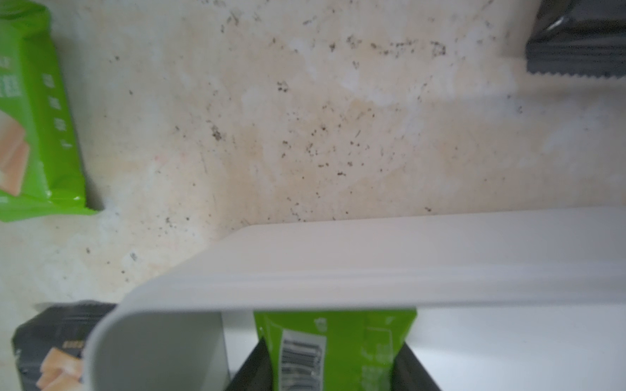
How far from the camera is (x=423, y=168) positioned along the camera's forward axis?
9.3 cm

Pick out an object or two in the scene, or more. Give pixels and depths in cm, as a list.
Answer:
- green cookie packet (344,330): 6.8 cm

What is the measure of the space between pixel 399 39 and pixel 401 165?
44 mm

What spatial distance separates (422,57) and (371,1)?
0.089ft

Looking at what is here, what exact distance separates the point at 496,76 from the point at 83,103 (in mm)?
178

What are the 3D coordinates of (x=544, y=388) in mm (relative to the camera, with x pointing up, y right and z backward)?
(-74, 95, -93)

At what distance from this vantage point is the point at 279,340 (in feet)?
0.228

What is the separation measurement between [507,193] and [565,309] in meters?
0.048

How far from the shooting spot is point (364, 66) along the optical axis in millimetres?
91

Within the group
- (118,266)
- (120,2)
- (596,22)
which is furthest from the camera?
(118,266)

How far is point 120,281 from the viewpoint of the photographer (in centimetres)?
12.8

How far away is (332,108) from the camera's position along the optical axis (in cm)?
9.6

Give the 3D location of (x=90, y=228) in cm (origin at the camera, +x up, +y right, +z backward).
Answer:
(-1.6, -11.6, -12.7)

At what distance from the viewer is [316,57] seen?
0.094 metres

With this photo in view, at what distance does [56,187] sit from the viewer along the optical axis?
0.114 metres

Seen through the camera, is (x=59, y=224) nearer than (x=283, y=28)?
No

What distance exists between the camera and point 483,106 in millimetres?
86

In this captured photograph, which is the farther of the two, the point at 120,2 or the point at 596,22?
the point at 120,2
